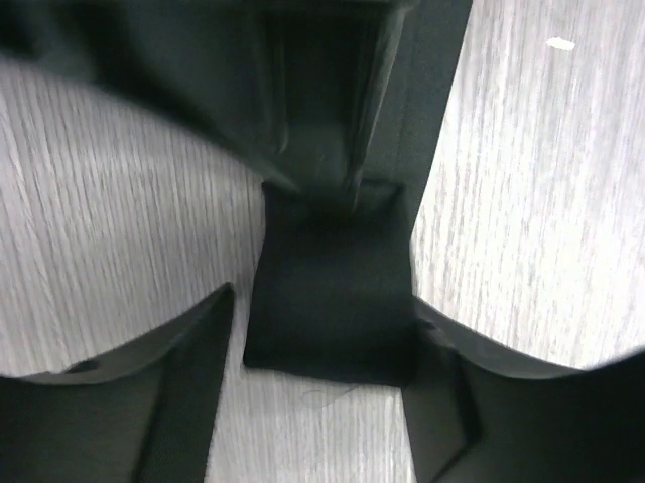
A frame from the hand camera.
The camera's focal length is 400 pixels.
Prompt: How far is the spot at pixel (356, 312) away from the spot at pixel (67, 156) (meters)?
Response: 0.113 metres

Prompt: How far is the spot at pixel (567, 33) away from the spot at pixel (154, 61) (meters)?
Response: 0.132 metres

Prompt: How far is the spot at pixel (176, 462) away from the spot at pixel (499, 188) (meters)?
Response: 0.134 metres

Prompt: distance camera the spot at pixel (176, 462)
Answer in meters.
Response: 0.087 metres

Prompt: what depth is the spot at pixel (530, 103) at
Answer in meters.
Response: 0.138 metres

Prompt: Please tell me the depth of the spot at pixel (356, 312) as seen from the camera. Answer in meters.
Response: 0.118 metres

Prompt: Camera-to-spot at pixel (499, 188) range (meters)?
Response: 0.146 metres

